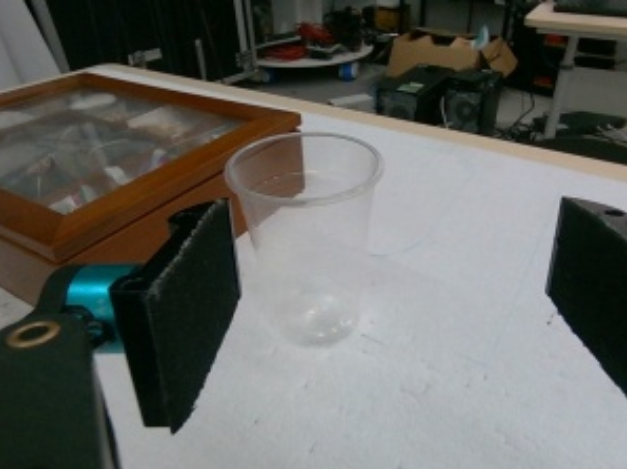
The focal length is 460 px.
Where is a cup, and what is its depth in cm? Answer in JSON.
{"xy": [299, 175], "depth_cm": 23.7}
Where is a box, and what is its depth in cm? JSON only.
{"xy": [428, 47], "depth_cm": 246.5}
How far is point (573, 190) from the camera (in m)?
0.374
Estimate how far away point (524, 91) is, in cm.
276.4
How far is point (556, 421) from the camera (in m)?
0.204
